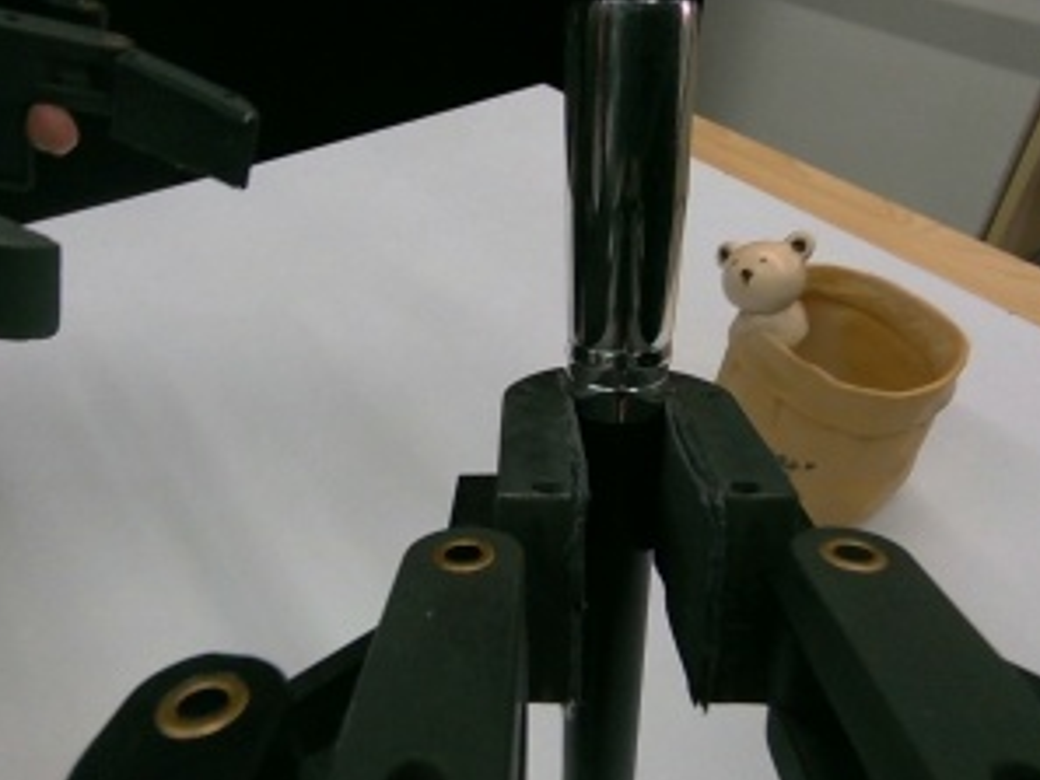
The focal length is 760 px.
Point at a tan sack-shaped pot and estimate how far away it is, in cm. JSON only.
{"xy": [842, 396], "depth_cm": 24.2}
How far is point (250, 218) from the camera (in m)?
0.463
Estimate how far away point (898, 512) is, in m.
0.301
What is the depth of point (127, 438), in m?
0.323
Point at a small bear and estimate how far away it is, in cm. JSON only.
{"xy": [761, 264], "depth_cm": 24.9}
